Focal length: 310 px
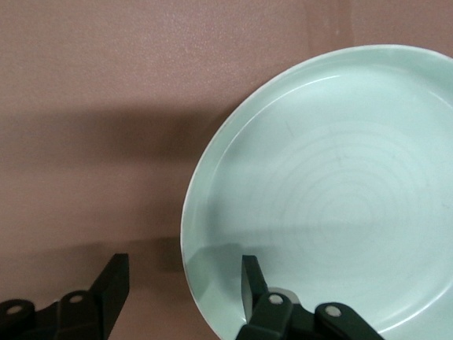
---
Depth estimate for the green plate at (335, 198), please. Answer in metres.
0.16

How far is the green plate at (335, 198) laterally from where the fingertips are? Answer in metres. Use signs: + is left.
-0.08

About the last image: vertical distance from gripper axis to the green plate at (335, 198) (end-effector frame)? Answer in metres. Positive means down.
-0.04

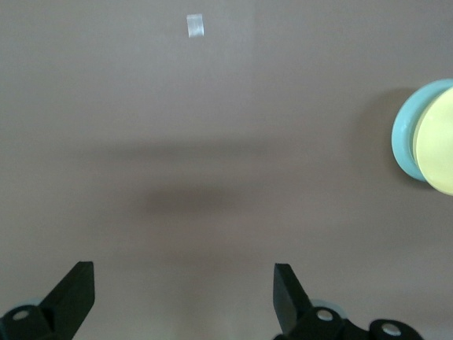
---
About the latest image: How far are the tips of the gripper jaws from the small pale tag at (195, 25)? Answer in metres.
0.40

